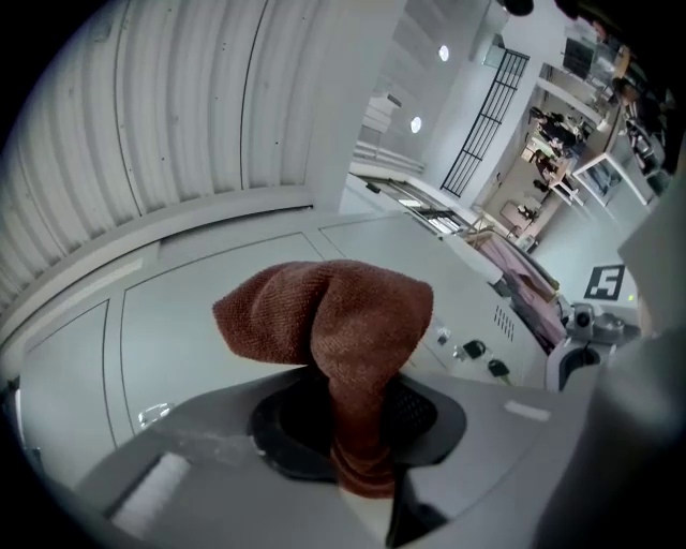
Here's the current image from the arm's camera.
**Question:** Less than 5 in from the camera: is that where the cloth @ (x=332, y=315) is? Reply YES or NO.
**Answer:** YES.

**Question:** is the spot at pixel (x=349, y=188) closer than 100 in to the camera
Reply YES or NO.
**Answer:** YES.

**Question:** Depth-wise, which is further back, the spot at pixel (x=235, y=343) or the spot at pixel (x=212, y=385)? Tell me briefly.
**Answer:** Looks like the spot at pixel (x=212, y=385).

**Question:** The spot at pixel (x=405, y=230) is it farther from camera than the spot at pixel (x=223, y=366)? Reply YES or NO.
**Answer:** YES.

**Question:** Does the camera see the spot at pixel (x=459, y=223) from a shorter distance than the spot at pixel (x=367, y=324)? Reply YES or NO.
**Answer:** NO.

